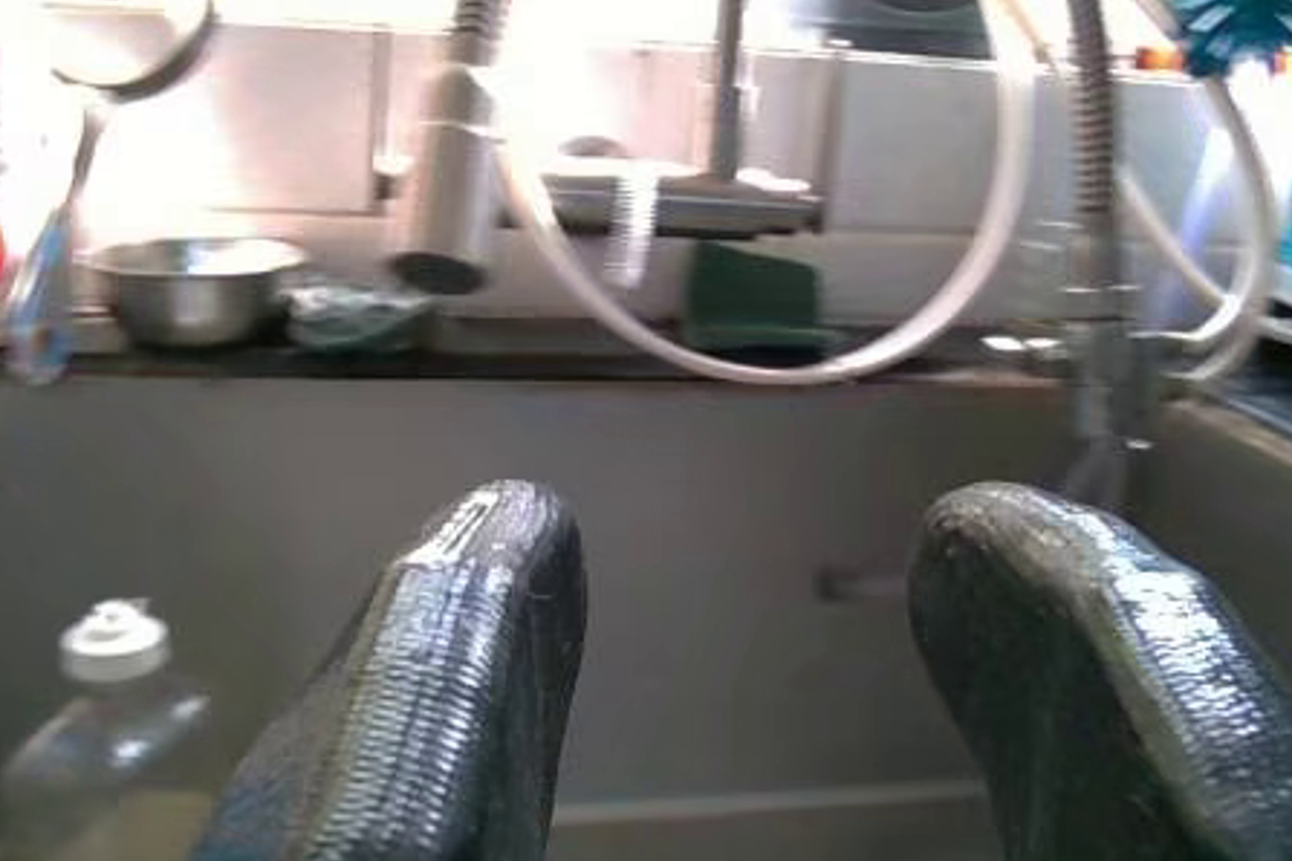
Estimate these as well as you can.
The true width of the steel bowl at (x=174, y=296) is 2.6 in.
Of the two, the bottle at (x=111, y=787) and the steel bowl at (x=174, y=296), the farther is the steel bowl.
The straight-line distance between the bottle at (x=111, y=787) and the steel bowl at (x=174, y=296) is 7.2 in.
